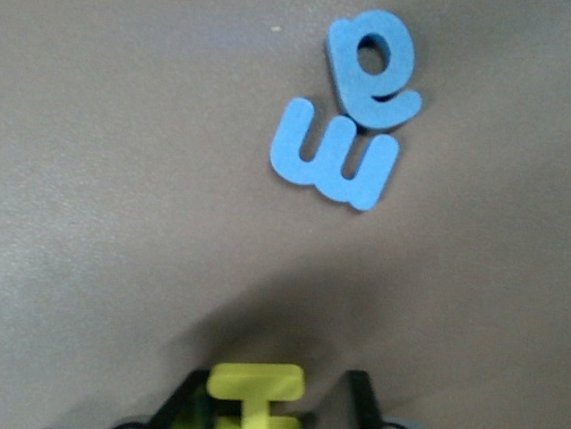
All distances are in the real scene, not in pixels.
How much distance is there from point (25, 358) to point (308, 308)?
9.7cm

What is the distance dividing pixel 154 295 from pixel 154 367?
26mm

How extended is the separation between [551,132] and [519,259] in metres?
0.042

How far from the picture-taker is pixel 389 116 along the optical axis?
129 millimetres

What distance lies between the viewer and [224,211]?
14.2cm

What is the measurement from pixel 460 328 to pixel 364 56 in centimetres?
9.5

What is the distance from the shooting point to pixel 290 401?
150mm

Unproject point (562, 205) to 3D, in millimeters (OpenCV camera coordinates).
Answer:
(92, -3, 140)

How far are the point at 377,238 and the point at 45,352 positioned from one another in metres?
0.118

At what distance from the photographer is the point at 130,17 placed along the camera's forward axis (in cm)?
13.4

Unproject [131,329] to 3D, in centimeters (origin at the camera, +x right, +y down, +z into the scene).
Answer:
(-5.1, 3.9, 14.7)

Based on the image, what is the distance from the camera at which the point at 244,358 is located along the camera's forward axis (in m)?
0.148

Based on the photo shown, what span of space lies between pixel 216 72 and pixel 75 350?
103 mm

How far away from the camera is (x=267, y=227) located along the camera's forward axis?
0.142m

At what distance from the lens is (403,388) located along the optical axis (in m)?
0.149

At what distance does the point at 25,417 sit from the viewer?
5.98 inches

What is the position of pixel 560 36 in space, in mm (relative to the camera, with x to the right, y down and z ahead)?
(85, -55, 133)

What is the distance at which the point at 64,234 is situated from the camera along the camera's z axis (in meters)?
0.143
